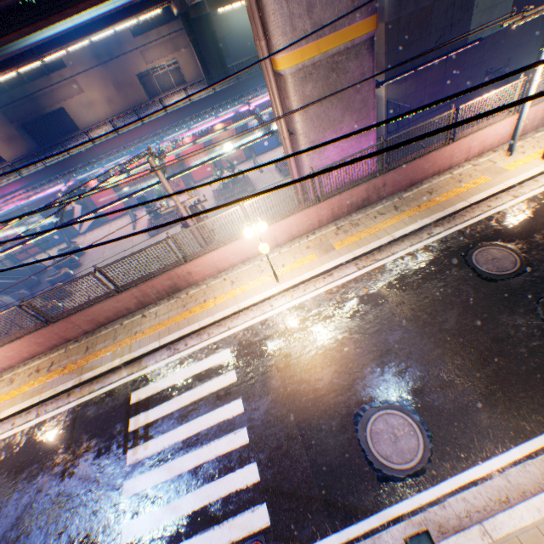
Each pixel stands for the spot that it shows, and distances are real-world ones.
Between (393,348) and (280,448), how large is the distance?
3.54 metres

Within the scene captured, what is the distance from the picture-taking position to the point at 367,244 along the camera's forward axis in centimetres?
898

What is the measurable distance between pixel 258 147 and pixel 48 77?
3167 centimetres

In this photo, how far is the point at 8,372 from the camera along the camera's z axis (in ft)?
32.3

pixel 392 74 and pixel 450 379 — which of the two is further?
pixel 392 74

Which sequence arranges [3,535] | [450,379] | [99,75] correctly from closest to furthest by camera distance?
[450,379] → [3,535] → [99,75]

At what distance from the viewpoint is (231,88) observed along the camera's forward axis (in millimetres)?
26094

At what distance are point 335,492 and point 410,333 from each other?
387 cm

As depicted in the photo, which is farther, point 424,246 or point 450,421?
point 424,246

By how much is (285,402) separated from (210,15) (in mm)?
38881

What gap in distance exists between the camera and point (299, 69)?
8156mm

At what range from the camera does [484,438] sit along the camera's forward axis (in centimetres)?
514

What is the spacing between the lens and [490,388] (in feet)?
18.4

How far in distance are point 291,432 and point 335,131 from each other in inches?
374

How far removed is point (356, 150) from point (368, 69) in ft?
8.29

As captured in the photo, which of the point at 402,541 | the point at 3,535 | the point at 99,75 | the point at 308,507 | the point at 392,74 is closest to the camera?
the point at 402,541

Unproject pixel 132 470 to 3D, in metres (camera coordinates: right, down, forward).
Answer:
(-3.39, 4.81, 6.59)

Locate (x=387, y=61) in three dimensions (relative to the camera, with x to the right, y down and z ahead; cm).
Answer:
(746, -1362, 1761)

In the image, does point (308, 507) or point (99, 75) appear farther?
point (99, 75)

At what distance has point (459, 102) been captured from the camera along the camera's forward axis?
69.0 feet

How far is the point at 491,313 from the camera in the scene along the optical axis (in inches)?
260

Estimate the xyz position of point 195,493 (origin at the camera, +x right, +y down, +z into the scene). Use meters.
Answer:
(-1.67, 4.80, 5.89)

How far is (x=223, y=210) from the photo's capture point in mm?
25219
